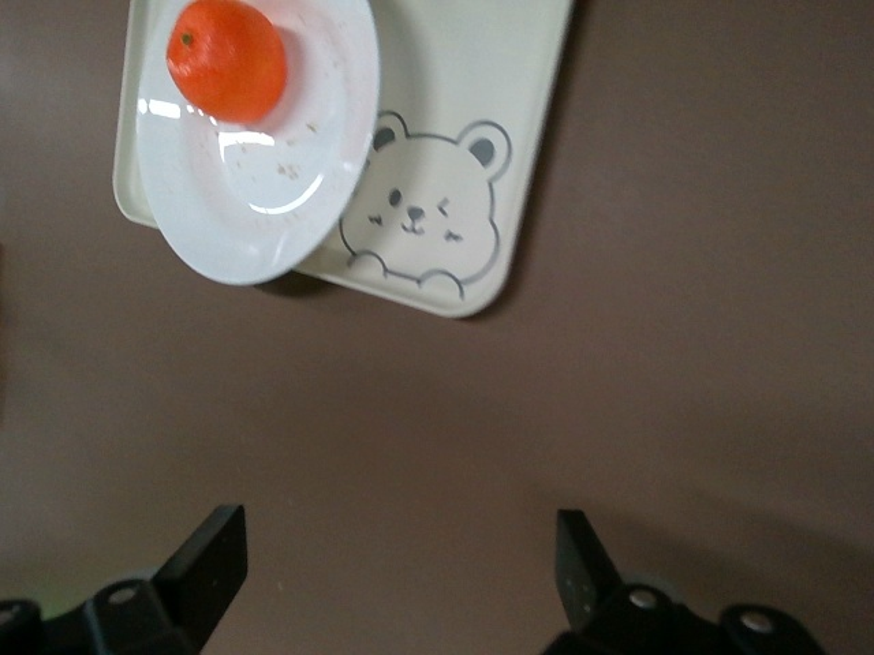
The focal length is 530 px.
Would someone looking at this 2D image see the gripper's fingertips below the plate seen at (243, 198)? Yes
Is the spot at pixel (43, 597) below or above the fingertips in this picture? Below
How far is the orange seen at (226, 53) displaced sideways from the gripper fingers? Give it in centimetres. 11.9 cm left
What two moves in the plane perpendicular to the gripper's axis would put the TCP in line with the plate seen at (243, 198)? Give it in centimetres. 13.2 cm left and 13.0 cm up
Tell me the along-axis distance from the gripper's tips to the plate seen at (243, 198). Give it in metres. About 0.242 m
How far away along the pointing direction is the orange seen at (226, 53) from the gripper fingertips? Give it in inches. About 7.2 in
